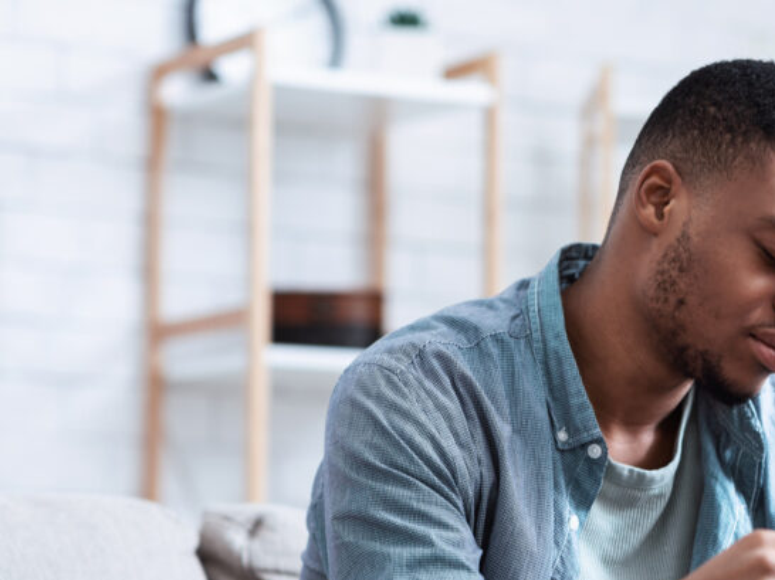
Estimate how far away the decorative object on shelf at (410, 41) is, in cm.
428.9
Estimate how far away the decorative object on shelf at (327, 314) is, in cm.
417.2
